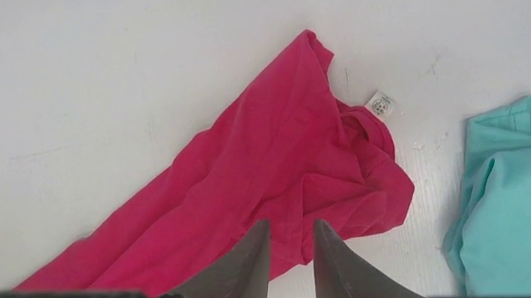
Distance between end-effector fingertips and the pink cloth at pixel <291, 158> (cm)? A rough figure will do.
23cm
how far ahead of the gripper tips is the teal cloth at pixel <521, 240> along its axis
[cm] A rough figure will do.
9cm
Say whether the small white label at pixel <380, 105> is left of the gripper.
no
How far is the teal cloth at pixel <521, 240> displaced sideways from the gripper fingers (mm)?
right 206mm
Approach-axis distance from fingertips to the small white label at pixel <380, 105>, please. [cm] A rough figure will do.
22cm
